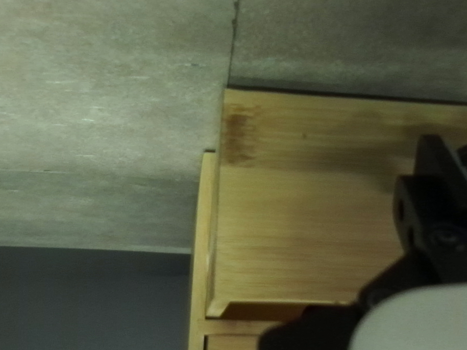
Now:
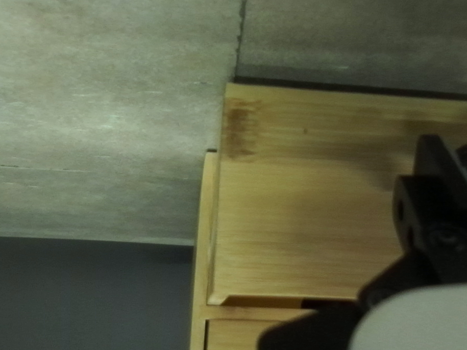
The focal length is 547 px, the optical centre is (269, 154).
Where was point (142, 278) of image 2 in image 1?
[134, 288]
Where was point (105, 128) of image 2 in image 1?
[87, 122]
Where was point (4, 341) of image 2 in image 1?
out of view
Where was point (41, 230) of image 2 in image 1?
[27, 239]
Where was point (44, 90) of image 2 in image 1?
[14, 75]
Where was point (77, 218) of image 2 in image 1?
[63, 225]
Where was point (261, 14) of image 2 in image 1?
out of view
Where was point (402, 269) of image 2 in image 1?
on the gripper
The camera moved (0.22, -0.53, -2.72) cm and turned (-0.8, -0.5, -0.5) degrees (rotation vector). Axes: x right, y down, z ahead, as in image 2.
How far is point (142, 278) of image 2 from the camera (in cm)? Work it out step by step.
Match in image 1: (134, 288)
Lens distortion: small
With the camera's turn undone = (134, 288) rotated by (0.8, 0.5, 0.5) degrees = (138, 279)
Shift in x = 138 − 142 = -4 px, too small to triangulate
Depth ≈ 64.4 cm
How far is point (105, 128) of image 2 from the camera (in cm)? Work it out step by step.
Match in image 1: (87, 122)
Lens distortion: small
With the camera's turn undone = (87, 122) rotated by (0.8, 0.5, 0.5) degrees = (92, 113)
Shift in y = 113 − 128 = -15 px
Pixels from centre = 113 − 154 = -41 px
Depth = (focal length × move down − pixels from centre × move ahead) ÷ shift = (547 × (-0.53) − (-41) × (-2.72)) ÷ (-15) = (-289.91 − 111.52) ÷ (-15) = -401.43 ÷ (-15) = 26.8 cm
